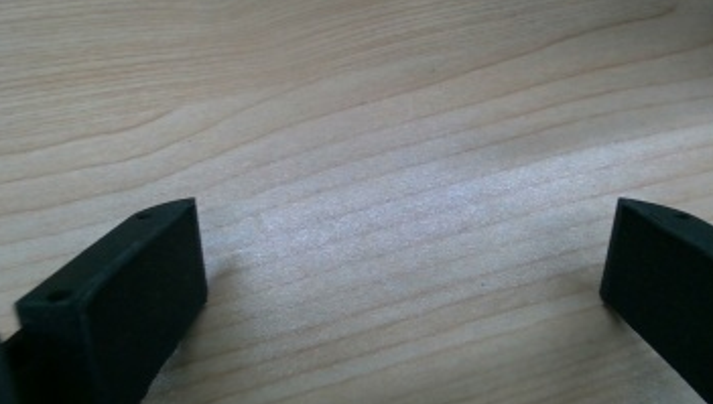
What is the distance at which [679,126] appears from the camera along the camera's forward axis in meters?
0.16

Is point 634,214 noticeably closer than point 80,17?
Yes

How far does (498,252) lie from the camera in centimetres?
13.6

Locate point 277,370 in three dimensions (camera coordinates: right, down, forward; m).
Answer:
(-0.022, 0.046, 0.121)

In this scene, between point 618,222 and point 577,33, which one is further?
point 577,33

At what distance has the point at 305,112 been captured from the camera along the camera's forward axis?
161 mm

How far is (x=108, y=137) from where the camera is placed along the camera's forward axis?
0.15 meters

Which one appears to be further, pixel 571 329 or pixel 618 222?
pixel 571 329

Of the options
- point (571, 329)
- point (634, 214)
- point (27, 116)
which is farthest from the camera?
point (27, 116)

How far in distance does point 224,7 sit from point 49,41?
7.2 cm

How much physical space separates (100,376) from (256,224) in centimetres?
7.9

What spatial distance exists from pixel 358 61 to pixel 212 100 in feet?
0.19

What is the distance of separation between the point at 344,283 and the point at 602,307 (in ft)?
0.25

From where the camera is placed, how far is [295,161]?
15.1cm

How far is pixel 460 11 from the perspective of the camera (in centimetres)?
18.5

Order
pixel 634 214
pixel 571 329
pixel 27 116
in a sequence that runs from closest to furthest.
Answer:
1. pixel 634 214
2. pixel 571 329
3. pixel 27 116

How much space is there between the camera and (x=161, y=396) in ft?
0.39

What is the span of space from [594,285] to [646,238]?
49 millimetres

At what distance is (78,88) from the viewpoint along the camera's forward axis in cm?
16.6

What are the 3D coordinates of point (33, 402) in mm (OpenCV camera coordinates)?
(-44, 27, 60)

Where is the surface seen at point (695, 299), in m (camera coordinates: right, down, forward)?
(0.060, 0.017, 0.077)

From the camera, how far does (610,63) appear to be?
170 mm

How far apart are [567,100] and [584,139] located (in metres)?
0.02
